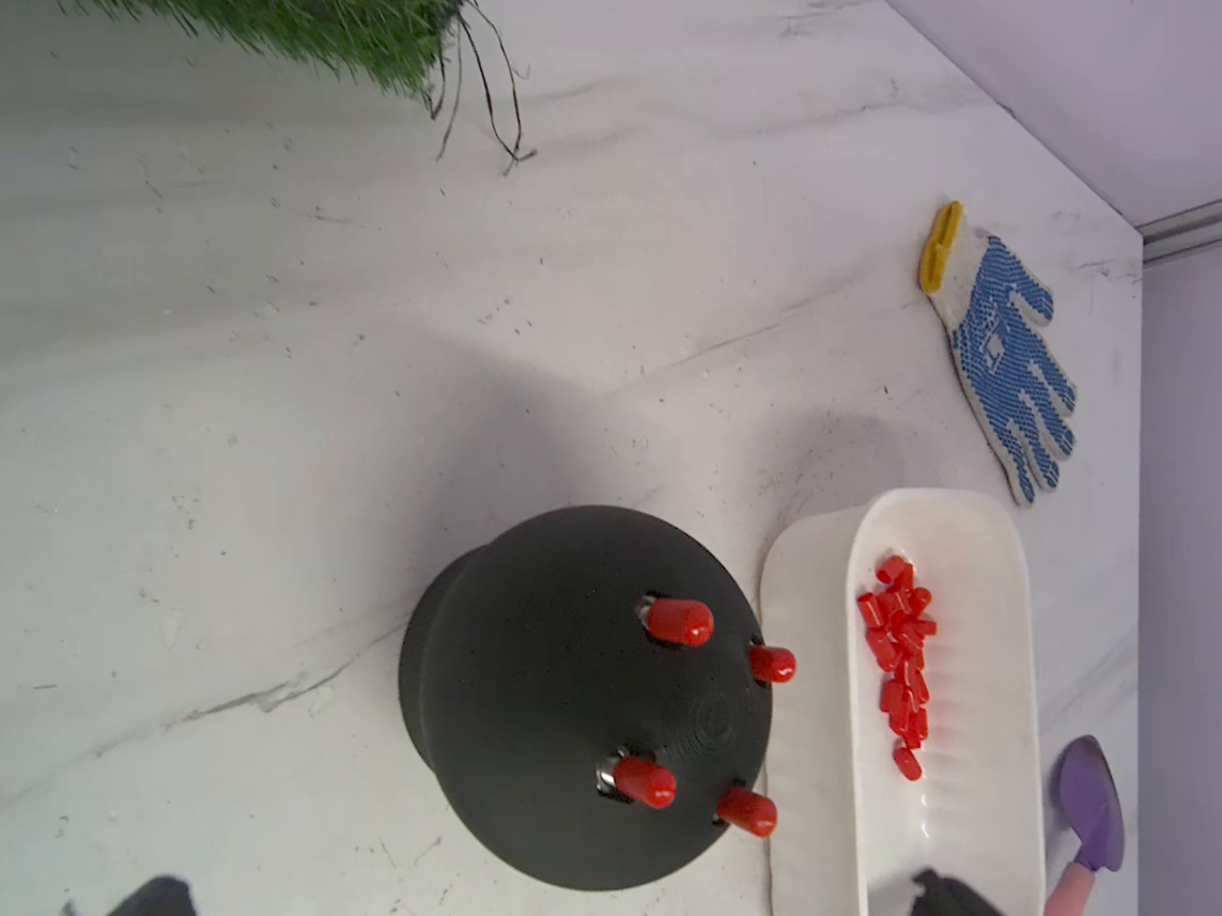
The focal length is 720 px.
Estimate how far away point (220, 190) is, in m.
0.25
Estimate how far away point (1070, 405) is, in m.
0.58
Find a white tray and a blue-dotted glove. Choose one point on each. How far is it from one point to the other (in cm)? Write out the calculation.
White tray: pixel (849, 791), depth: about 31.8 cm
Blue-dotted glove: pixel (991, 300), depth: about 52.0 cm
Gap across the image: about 31.6 cm
Depth gap = 52.0 - 31.8 = 20.2 cm
Straight-line distance = sqrt(gap across the image^2 + depth gap^2) = sqrt(31.6^2 + 20.2^2) = 37.5 cm
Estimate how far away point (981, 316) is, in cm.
50.8
